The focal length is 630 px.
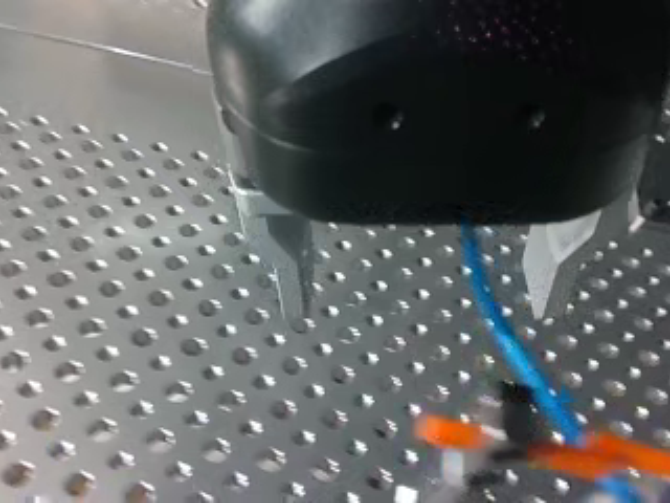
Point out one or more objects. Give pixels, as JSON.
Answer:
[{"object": "orange clip", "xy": [576, 453]}]

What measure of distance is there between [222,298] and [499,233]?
0.473ft

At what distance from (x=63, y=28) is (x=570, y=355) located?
329mm

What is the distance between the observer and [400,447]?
240mm

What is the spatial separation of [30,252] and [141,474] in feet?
0.36

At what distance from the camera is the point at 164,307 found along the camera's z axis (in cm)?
26.7

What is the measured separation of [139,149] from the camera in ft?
1.07

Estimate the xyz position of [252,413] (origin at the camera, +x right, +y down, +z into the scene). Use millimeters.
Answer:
(-31, 61, 242)

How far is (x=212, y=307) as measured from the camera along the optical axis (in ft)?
0.89

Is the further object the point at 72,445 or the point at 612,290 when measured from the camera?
the point at 612,290

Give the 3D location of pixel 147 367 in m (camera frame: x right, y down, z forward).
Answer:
(-0.071, 0.045, 0.248)

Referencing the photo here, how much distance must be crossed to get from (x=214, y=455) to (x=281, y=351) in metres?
0.05

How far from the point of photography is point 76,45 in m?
0.37

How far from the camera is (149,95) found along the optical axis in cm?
35.4

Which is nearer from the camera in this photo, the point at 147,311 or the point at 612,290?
the point at 147,311

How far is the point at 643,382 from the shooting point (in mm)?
276

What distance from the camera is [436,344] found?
27.4cm

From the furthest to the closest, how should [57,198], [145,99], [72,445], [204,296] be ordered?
1. [145,99]
2. [57,198]
3. [204,296]
4. [72,445]
